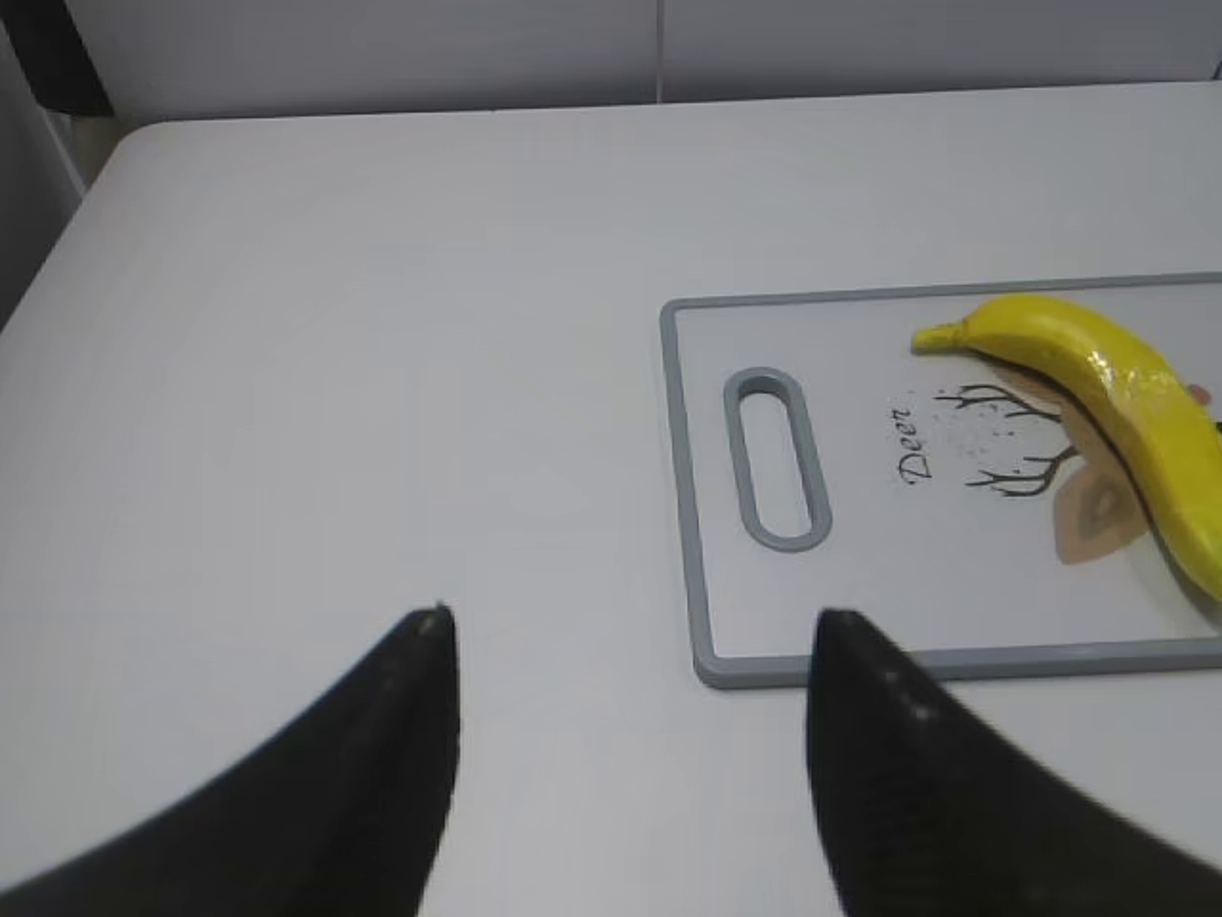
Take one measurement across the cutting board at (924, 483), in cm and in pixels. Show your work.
Actual size ≈ 20.2 cm
Edge pixels: (677, 495), (1126, 474)
Apparent size = √((1126 - 677)² + (495 - 474)²) = 449 px
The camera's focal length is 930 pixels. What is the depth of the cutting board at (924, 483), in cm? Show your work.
Depth = focal length × actual size / apparent size = 930 × 20.2 / 449 = 41.8 cm
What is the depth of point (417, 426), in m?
0.474
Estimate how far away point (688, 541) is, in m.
0.417
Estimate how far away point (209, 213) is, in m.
0.609
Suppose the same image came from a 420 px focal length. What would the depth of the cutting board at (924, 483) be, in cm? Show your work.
Depth = focal length × actual size / apparent size = 420 × 20.2 / 449 = 18.9 cm
